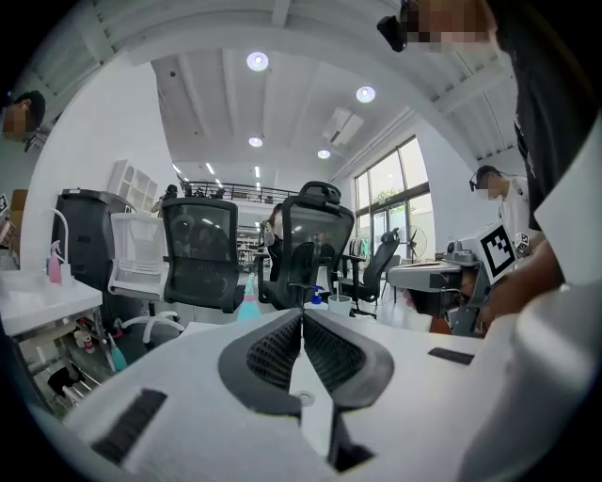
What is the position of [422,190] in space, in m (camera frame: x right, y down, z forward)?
(3.332, -1.359, 3.066)

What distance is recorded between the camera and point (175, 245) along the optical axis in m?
0.682

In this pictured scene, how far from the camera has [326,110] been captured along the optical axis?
354.3 centimetres

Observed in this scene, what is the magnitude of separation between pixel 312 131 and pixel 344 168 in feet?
7.035

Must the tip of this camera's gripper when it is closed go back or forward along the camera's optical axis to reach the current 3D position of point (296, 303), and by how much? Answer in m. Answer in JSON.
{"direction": "forward", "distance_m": 0.294}

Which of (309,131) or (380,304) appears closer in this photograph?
(380,304)

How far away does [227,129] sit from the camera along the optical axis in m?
3.941

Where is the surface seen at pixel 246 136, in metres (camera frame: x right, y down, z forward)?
(-2.029, -3.867, 4.432)

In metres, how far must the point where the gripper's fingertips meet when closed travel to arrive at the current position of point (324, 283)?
0.729

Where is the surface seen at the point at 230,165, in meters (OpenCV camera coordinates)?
(-2.901, -3.101, 5.115)

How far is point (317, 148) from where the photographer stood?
520.0 centimetres

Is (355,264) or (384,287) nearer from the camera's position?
(355,264)

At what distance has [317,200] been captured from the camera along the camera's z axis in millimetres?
758

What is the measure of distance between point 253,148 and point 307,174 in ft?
8.282

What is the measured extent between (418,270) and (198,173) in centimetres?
718.8

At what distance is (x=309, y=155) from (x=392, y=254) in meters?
5.790

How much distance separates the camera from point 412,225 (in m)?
3.513

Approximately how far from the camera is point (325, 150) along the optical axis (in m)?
5.185

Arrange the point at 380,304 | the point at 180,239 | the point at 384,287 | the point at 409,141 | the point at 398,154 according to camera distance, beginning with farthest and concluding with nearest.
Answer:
the point at 398,154
the point at 409,141
the point at 384,287
the point at 380,304
the point at 180,239

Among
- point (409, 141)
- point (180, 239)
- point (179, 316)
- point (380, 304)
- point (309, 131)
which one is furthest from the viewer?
point (309, 131)

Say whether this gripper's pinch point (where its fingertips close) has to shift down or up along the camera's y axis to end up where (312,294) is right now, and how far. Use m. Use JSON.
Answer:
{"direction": "down", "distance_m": 0.115}

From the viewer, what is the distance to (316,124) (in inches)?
162.96

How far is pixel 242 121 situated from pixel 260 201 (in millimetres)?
3223

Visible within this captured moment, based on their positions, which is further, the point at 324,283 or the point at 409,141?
the point at 409,141

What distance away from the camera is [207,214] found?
64.2 centimetres

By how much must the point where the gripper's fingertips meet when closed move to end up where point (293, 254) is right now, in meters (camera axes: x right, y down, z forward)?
(-0.049, 0.029, 0.690)

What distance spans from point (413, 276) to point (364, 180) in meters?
6.710
